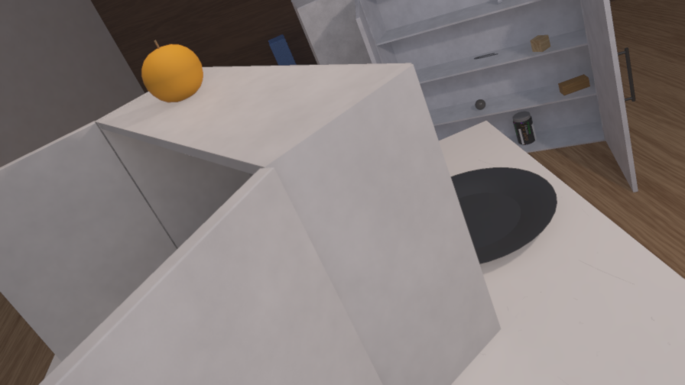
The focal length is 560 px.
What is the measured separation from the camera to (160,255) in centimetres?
89.8

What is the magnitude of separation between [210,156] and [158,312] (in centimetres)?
20.0

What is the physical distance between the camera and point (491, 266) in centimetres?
72.9

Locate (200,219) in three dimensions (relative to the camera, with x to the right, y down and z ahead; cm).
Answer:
(-23.3, 4.5, 91.5)

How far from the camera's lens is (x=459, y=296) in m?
0.577

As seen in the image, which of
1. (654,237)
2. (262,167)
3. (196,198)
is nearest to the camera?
(262,167)

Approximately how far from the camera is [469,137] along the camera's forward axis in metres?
1.051

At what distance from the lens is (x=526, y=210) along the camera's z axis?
2.588 ft

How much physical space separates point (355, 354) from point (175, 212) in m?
0.501

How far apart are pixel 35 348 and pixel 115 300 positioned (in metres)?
1.824

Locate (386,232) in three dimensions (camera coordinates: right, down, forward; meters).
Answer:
(0.039, 0.036, 0.499)

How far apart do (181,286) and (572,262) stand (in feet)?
1.672

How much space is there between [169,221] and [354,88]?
0.505 meters

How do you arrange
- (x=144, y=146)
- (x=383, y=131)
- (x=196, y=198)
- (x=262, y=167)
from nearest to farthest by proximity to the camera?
(x=262, y=167), (x=383, y=131), (x=144, y=146), (x=196, y=198)

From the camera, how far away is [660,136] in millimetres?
1981

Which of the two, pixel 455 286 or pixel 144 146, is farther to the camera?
pixel 144 146

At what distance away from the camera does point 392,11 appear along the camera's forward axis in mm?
2231

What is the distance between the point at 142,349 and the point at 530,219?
582mm

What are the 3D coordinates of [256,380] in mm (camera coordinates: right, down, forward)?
(-60, 131, 387)

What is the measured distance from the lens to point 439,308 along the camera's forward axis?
562 mm

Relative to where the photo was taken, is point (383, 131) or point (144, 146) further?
point (144, 146)

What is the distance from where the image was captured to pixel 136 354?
0.313 meters
